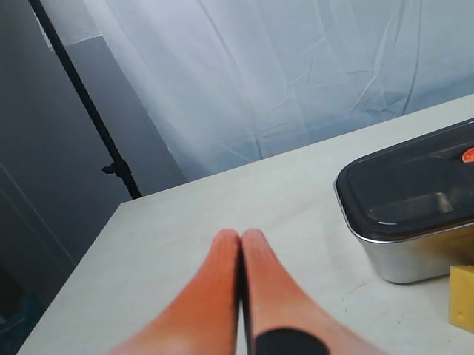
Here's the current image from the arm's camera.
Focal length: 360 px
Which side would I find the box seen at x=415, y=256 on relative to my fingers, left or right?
right
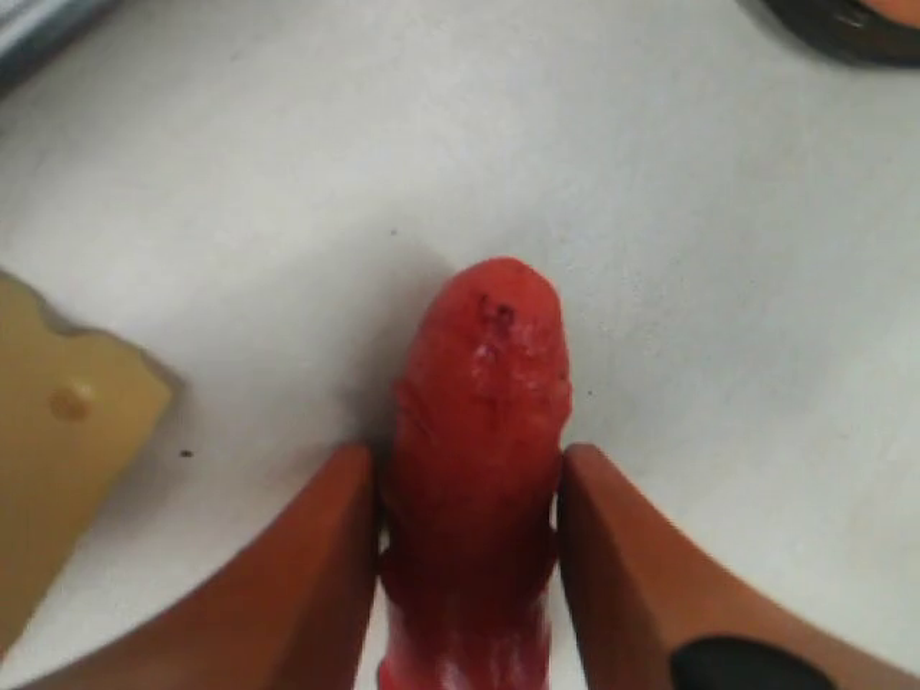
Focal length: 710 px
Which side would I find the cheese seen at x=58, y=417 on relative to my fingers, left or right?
left
